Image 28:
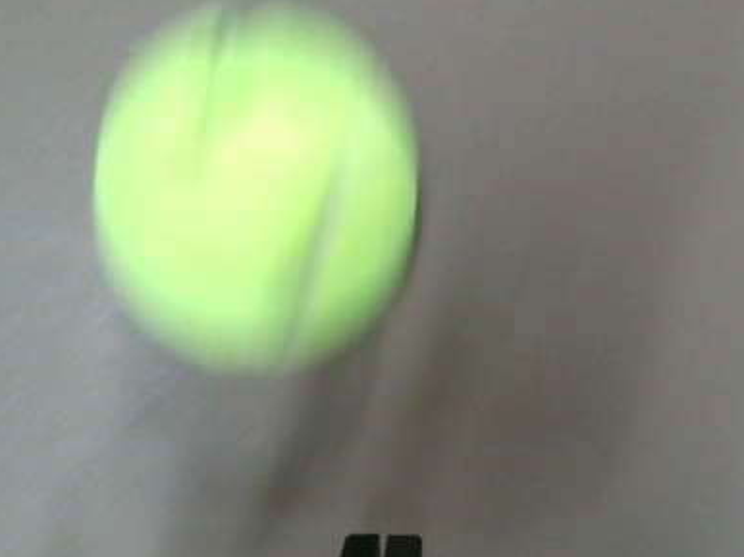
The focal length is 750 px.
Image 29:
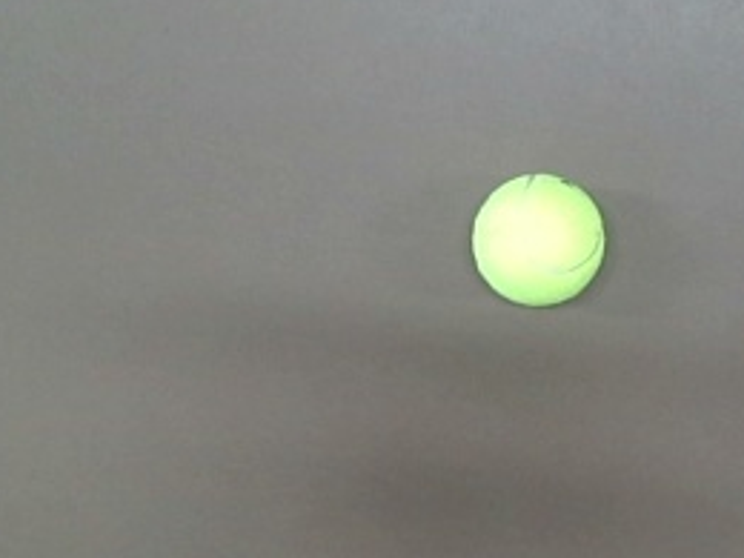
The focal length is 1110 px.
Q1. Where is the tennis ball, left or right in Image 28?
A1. left

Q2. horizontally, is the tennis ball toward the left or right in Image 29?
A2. right

